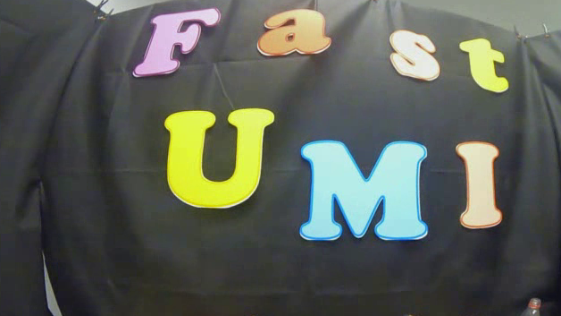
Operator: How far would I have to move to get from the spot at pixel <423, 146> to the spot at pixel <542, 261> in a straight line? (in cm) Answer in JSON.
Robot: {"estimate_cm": 60.7}
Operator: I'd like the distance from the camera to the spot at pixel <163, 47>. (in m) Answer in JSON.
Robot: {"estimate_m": 0.917}
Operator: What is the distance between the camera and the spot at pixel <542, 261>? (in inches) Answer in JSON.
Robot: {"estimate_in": 22.3}
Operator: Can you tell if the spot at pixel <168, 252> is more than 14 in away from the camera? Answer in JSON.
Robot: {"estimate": true}
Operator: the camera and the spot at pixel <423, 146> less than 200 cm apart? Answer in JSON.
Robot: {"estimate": true}
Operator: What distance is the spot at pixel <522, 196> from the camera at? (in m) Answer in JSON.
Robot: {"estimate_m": 0.662}
